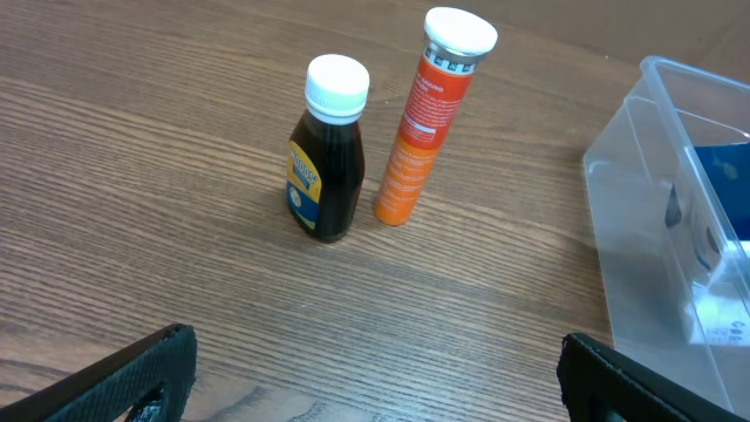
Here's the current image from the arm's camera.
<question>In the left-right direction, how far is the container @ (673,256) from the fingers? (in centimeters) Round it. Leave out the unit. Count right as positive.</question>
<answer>17</answer>
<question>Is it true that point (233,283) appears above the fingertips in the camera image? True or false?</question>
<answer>true</answer>
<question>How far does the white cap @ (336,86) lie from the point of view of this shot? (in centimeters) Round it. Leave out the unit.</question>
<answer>17</answer>
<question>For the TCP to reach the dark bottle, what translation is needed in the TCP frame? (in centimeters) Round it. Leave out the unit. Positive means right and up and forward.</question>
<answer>(-3, 1, 12)</answer>
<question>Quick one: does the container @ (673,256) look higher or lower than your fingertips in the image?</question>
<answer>higher</answer>
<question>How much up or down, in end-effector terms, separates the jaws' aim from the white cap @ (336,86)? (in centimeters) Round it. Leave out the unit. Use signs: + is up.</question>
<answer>5</answer>
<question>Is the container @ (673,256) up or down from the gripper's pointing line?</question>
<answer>down</answer>
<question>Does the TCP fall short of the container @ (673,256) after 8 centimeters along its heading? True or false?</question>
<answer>true</answer>
